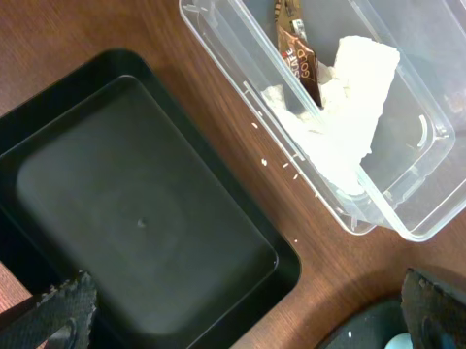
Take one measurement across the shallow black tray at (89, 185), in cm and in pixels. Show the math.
True span ≈ 19.5 cm
Edges: (33, 292), (212, 151)
Apparent span = √((212 - 33)² + (292 - 151)²) = 228 px
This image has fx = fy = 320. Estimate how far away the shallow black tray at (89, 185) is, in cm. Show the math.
Depth = focal length · true span / apparent span = 320 · 19.5 / 228 = 27.4 cm
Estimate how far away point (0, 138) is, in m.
0.264
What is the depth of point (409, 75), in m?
0.376
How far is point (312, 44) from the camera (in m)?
0.355
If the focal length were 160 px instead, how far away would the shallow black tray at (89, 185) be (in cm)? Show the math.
Depth = focal length · true span / apparent span = 160 · 19.5 / 228 = 13.7 cm
